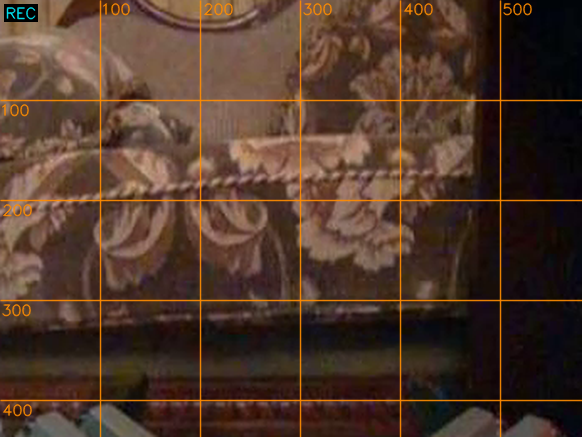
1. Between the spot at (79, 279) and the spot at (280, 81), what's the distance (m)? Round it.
approximately 1.0 m
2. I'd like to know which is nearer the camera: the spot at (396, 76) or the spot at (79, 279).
the spot at (79, 279)
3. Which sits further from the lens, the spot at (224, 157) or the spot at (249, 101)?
the spot at (249, 101)
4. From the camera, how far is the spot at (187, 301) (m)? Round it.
approximately 0.9 m
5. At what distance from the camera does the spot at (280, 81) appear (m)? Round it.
approximately 1.7 m
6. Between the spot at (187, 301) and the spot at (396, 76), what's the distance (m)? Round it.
approximately 0.8 m
